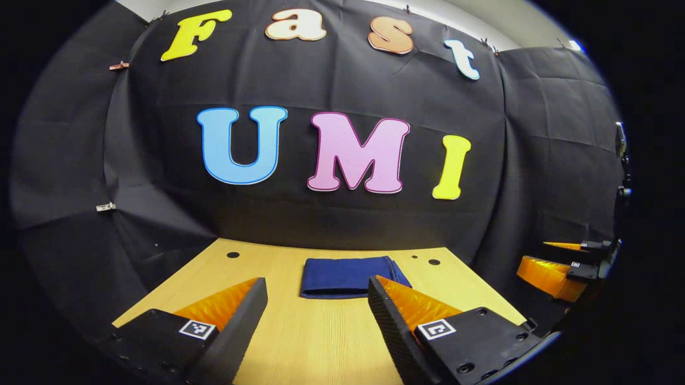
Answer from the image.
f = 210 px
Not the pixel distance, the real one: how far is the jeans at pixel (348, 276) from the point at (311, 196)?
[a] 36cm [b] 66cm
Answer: [a]
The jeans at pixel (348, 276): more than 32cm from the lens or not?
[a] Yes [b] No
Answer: [a]
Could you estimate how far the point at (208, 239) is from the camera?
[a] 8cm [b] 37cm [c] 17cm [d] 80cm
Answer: [d]
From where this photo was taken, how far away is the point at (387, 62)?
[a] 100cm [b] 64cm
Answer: [b]
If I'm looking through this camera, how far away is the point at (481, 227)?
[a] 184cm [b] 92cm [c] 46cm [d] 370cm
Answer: [b]
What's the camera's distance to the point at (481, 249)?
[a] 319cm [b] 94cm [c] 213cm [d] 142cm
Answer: [b]
